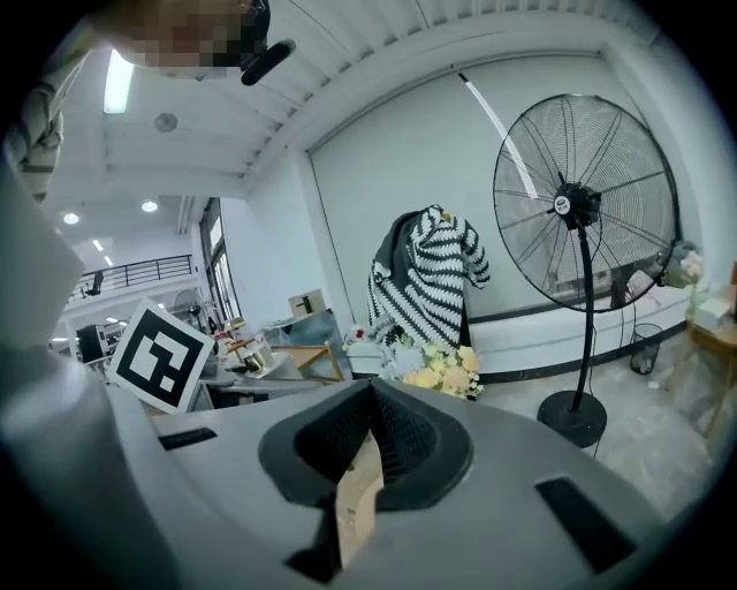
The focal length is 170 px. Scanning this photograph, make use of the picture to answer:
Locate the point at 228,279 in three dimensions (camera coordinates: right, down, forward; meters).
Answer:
(-3.240, -0.348, 3.292)

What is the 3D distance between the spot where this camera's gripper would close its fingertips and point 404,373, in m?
0.313

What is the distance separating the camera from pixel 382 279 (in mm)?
782

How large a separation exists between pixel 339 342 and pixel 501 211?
58.23 inches

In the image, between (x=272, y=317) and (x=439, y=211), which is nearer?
(x=439, y=211)

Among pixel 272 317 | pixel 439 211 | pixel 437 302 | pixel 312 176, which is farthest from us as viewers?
pixel 272 317

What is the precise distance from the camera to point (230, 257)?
2.481m

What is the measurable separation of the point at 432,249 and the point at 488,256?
717 mm

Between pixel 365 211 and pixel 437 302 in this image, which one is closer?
pixel 437 302

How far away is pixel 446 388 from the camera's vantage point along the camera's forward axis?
1.028 feet

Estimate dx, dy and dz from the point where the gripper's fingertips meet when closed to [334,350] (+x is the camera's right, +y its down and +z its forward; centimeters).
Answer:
(-31.4, 43.7, 135.3)

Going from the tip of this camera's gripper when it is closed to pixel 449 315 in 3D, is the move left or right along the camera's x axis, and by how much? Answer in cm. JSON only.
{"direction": "right", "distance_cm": 30.5}

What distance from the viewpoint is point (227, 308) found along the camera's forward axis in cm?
370.0

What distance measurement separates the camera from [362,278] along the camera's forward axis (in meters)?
1.556

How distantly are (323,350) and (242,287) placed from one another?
2.503 metres

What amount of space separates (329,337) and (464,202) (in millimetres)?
1470

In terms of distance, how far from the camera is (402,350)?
1.475 feet

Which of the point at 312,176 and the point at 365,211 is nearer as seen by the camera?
the point at 365,211

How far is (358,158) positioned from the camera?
1.311 metres

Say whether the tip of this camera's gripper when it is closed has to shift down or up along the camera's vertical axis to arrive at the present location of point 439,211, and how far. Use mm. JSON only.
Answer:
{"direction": "up", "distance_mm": 435}

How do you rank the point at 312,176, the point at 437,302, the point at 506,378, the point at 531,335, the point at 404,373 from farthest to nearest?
the point at 312,176
the point at 506,378
the point at 531,335
the point at 437,302
the point at 404,373

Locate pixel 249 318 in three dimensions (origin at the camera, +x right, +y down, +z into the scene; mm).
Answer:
(-2023, 396, 2527)

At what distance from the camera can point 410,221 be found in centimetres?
77.9

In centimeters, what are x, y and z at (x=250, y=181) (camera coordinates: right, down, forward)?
(-159.4, -149.5, 177.9)

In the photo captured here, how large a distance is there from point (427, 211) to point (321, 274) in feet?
3.500

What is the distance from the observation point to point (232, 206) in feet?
7.213

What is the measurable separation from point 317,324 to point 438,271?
1.044 m
